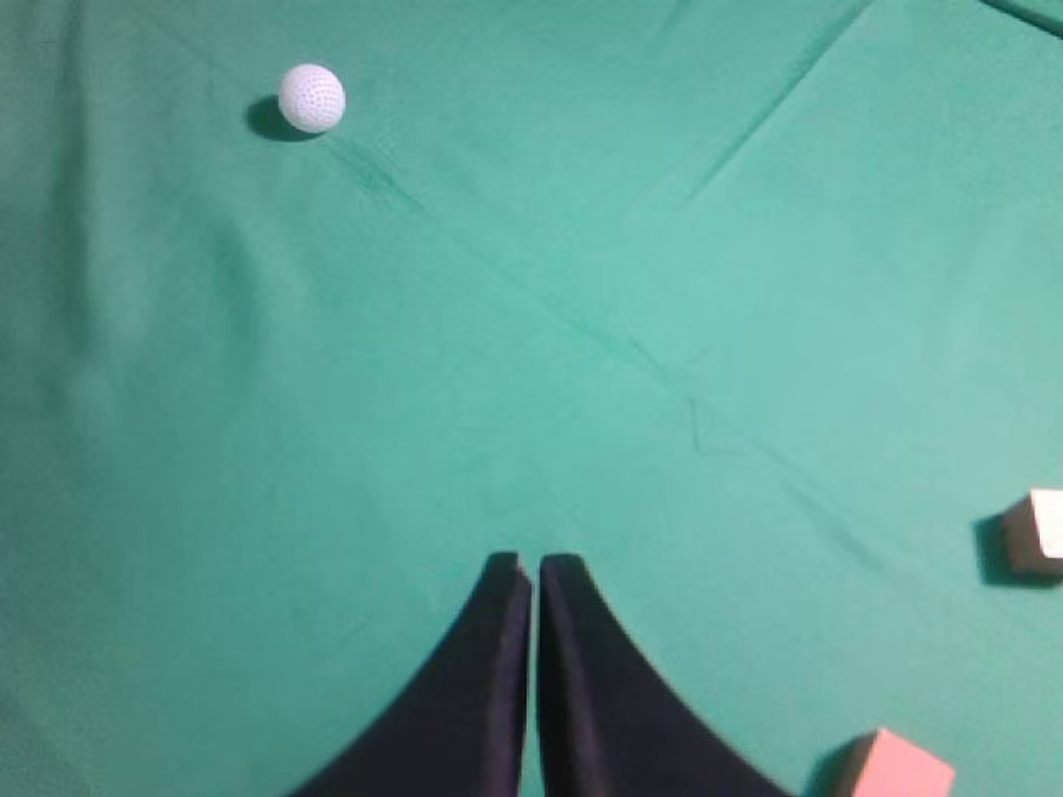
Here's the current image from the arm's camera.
Query: If a grayscale depth render shows close things white and distant things black, which would be whiter, the cubes or the ball?
A. the ball B. the cubes
Result: B.
Query: In which direction, rightward or leftward from the camera, would a sideways sweep of the ball bring it into contact with the cubes?
A. rightward B. leftward
Result: A.
Query: If you guide a person sharing the camera's view toward the ball by clock directions, with 12 straight ahead, is it closer to 3 o'clock or 9 o'clock?
A. 9 o'clock B. 3 o'clock
Result: A.
Query: To make 'the cubes is ___ the camera than the ball' false, which would you put in the blank, closer to or farther from?
A. farther from B. closer to
Result: A.
Query: If the robot kept only the left half of the image, would the cubes still be visible?
A. no B. yes
Result: A.
